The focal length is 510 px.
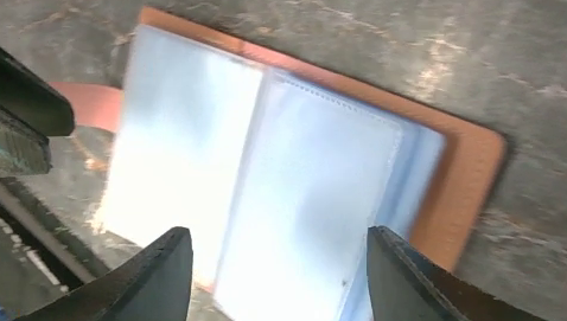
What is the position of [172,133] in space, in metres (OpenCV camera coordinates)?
(-0.044, -0.011, 0.204)

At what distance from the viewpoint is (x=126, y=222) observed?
227 millimetres

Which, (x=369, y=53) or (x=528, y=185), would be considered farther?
(x=369, y=53)

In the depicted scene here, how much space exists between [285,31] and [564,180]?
104 millimetres

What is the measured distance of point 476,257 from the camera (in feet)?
0.507

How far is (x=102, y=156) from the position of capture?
25.6 centimetres

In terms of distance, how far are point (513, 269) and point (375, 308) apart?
4.5 cm

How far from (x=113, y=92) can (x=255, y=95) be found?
0.092m

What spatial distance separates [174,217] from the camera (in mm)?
213

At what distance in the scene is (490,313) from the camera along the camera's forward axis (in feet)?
0.270

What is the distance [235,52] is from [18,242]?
20.4 centimetres

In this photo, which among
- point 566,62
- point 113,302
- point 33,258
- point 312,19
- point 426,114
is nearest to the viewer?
point 113,302

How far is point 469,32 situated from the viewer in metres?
0.151

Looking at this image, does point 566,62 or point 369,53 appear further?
point 369,53

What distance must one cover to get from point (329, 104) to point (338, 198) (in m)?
0.031

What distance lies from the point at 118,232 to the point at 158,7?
102 millimetres

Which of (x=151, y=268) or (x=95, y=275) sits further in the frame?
(x=95, y=275)

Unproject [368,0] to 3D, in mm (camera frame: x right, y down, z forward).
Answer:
(28, -52, 169)

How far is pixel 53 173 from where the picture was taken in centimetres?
28.3

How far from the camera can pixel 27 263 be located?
30.6 cm

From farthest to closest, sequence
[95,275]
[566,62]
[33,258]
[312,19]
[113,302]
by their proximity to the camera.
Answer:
[33,258], [95,275], [312,19], [566,62], [113,302]

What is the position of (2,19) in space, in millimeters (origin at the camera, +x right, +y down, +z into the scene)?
(-163, -82, 299)

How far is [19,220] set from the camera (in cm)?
31.9
